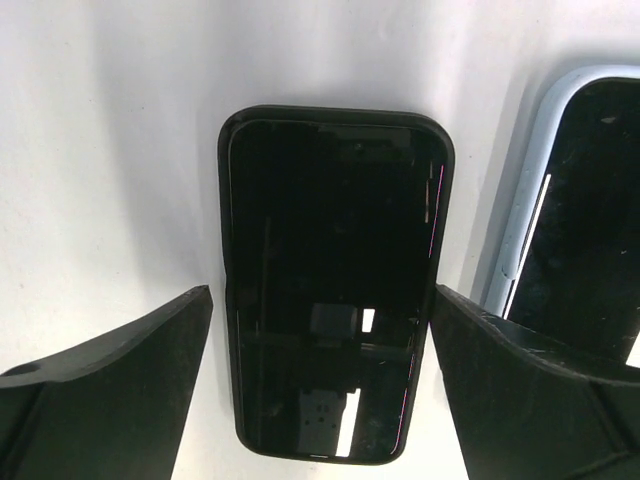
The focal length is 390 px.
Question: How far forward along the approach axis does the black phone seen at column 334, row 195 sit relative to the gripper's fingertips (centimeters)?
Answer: Something like 1.4 cm.

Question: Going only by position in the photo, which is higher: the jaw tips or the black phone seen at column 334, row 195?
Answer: In the photo, the black phone seen at column 334, row 195 appears higher than the jaw tips.

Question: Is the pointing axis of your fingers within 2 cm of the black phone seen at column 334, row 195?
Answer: No

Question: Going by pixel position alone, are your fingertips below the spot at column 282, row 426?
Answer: No.

